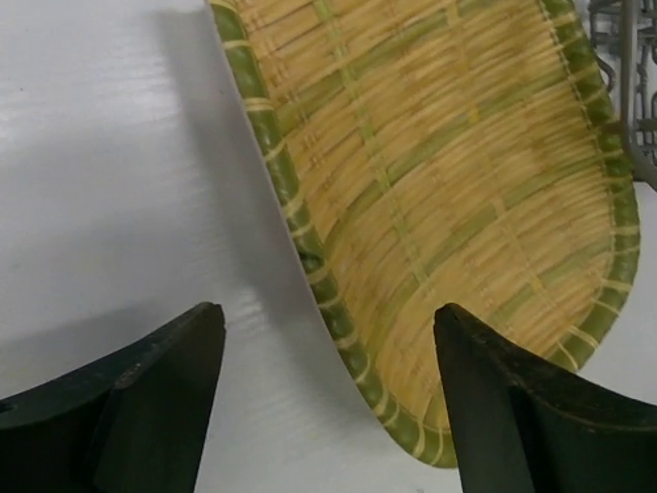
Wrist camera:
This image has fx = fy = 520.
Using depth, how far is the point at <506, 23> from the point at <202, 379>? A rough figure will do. about 7 inches
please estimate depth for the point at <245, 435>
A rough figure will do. about 8 inches
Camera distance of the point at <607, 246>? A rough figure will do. about 10 inches
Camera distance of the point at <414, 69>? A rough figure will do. about 8 inches
